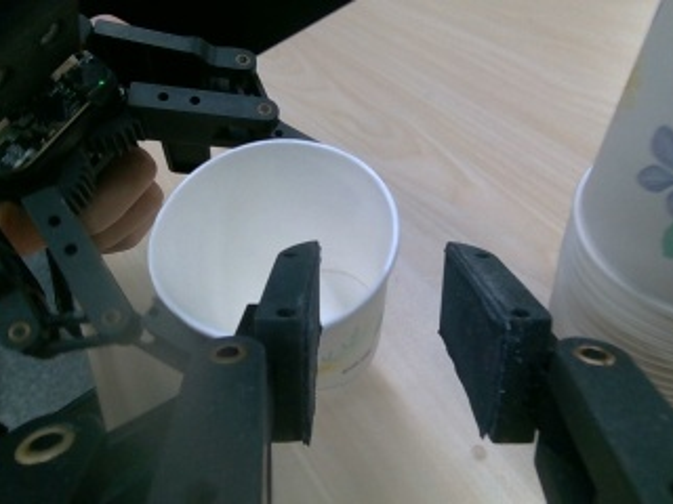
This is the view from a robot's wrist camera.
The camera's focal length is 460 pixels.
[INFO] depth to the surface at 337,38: 0.44 metres
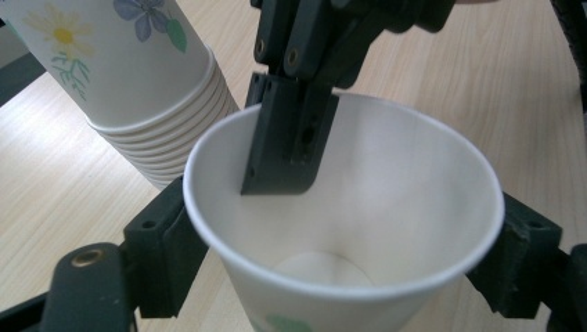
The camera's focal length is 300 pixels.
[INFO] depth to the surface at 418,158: 0.09 metres
